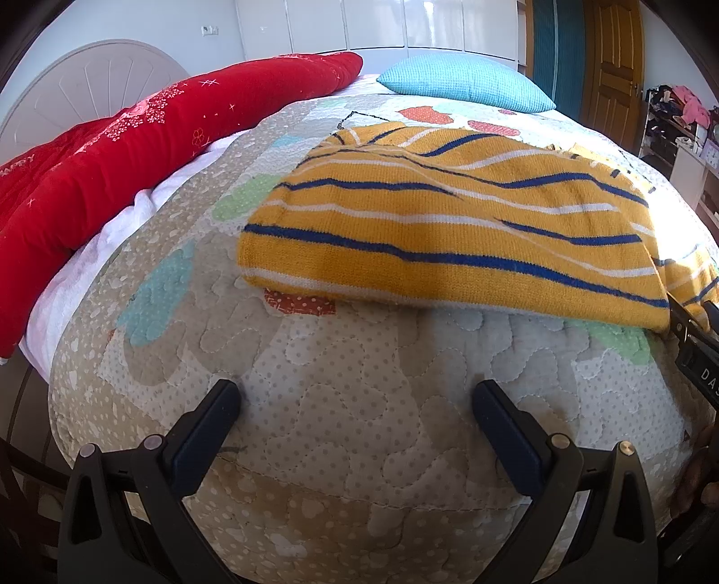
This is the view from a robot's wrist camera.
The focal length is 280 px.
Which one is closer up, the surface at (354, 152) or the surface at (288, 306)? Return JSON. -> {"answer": "surface at (288, 306)"}
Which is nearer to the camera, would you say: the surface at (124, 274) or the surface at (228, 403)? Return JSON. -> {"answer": "surface at (228, 403)"}
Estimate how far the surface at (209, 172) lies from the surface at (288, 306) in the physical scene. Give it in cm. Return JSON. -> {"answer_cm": 28.6}
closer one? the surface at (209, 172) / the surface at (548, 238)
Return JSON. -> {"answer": "surface at (548, 238)"}
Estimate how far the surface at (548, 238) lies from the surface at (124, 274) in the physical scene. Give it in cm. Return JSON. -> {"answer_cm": 31.1}
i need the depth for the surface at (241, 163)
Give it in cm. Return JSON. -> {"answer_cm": 30.1}
